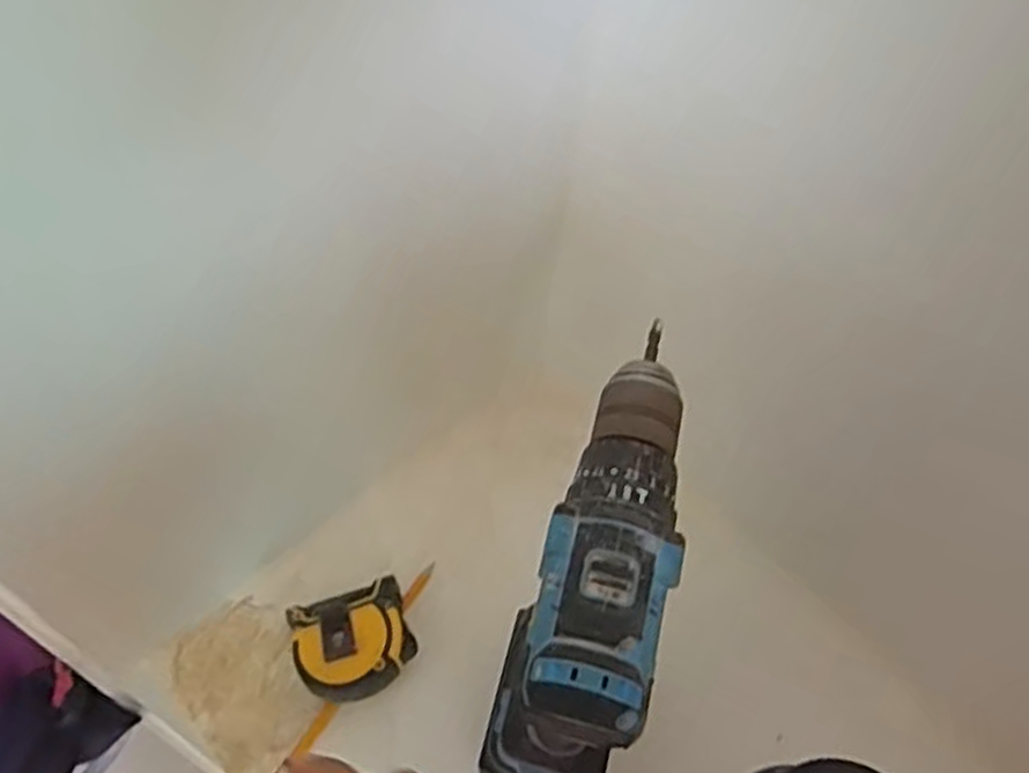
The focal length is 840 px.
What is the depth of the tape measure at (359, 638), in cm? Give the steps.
Edge pixels: (294, 665), (409, 627)
True size ≈ 8.3 cm
Apparent size = √((409 - 294)² + (665 - 627)²) = 121 px
Distance = focal length × true size / apparent size = 840 × 8.3 / 121 = 57.6 cm
